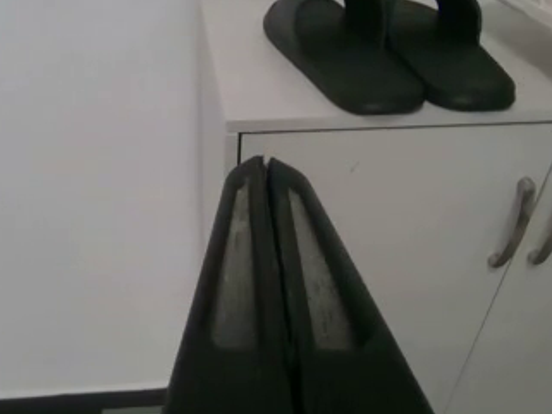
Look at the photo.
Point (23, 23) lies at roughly 0.434 meters from the camera.
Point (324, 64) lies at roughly 0.313 meters from the camera.
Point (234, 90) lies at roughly 0.302 meters from the camera.
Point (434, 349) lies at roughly 0.436 meters from the camera.
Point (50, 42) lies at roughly 0.447 meters from the camera.
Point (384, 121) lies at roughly 0.296 meters from the camera.
